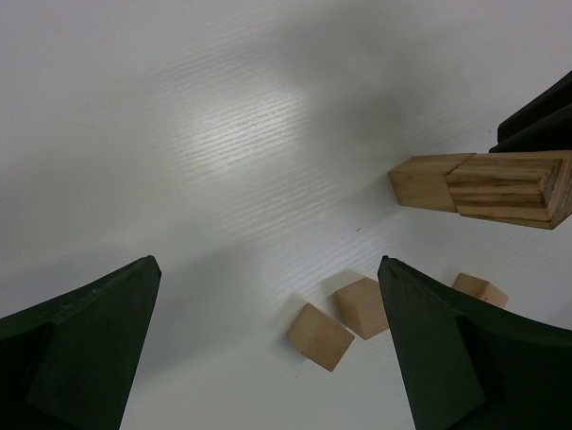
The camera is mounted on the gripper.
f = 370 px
How far away from the viewer does the spot at pixel x=537, y=226 sit (centimeters)? Reply in plain English. The range from the camera to the spot at pixel x=537, y=226 is 18.9 centimeters.
The spot at pixel x=348, y=397 or the spot at pixel x=25, y=155: which one is nearer the camera? Reply in plain English. Measured from the camera, the closer of the spot at pixel x=348, y=397 and the spot at pixel x=25, y=155 is the spot at pixel x=25, y=155.
Estimate how far the spot at pixel x=25, y=155 lies from the spot at pixel x=480, y=164 in the physical scene. (in centimeters) Reply in plain English. The actual distance between the spot at pixel x=480, y=164 and the spot at pixel x=25, y=155 is close to 25.7 centimeters.
